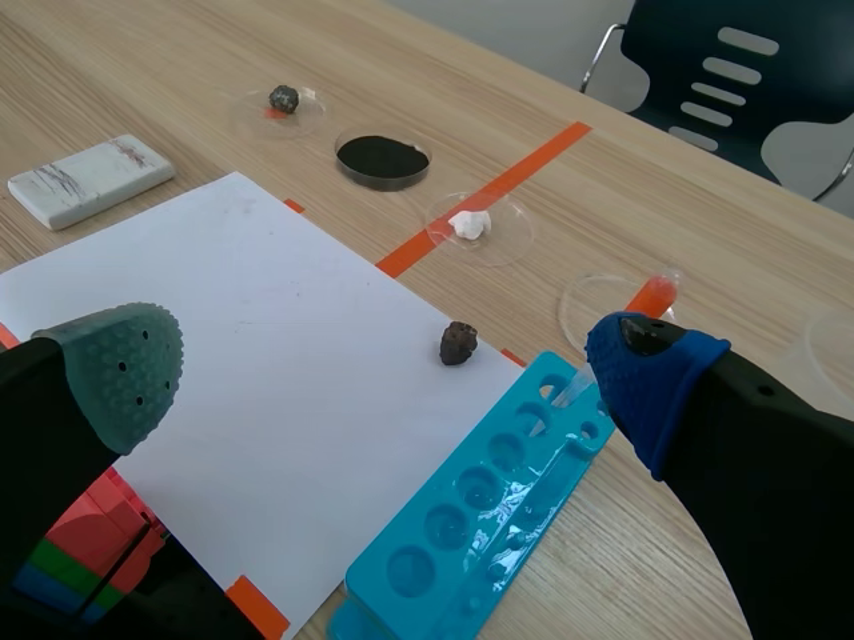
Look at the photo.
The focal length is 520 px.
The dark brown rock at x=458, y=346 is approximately 2.4 cm in width.
